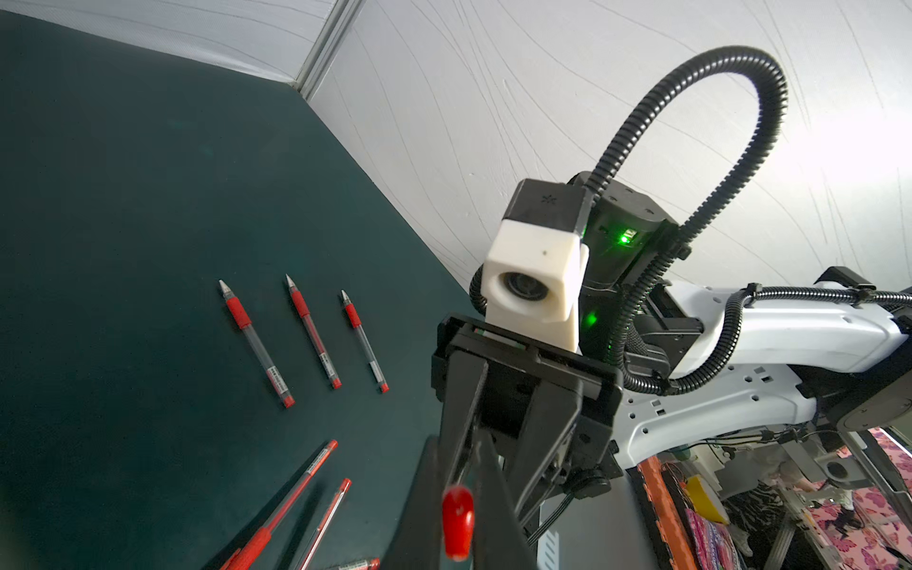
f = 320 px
**Question:** 11 inches forward along the gripper axis — would that still leave it short of the pen at (232, 301)? Yes or no?
**Answer:** no

**Question:** So is the pen at (232, 301) left of the fingers, or right of them?
**Answer:** left

